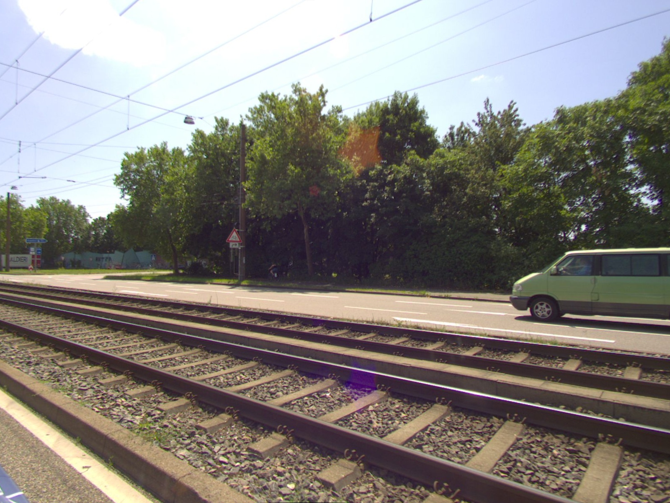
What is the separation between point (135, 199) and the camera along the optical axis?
158 ft

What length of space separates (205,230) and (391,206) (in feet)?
82.5

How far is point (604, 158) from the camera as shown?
19.6m

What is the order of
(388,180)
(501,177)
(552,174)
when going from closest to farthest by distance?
(552,174), (501,177), (388,180)

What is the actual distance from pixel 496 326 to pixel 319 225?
30284mm

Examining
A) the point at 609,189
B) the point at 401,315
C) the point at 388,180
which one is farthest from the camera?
the point at 388,180

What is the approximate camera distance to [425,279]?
25.3 m

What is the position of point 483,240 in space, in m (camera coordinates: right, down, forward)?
(7.97, -0.59, 23.05)

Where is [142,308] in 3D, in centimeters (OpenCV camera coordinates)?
(-604, 174, 1283)

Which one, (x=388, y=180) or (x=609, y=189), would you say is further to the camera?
(x=388, y=180)

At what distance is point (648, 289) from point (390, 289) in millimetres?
15738

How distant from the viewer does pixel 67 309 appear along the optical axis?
38.1 feet

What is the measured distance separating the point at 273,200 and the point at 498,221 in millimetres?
14500

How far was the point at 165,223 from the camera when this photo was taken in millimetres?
45387

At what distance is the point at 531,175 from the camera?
21304mm

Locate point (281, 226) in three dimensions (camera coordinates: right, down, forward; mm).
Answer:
(-5563, -2474, 43057)

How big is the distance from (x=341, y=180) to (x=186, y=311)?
1738 centimetres

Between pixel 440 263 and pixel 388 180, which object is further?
pixel 388 180

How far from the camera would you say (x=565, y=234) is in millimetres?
20758

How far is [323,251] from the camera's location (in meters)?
37.0

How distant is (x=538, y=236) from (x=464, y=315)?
37.2ft

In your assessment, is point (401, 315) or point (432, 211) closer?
point (401, 315)

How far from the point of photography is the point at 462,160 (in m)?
25.8
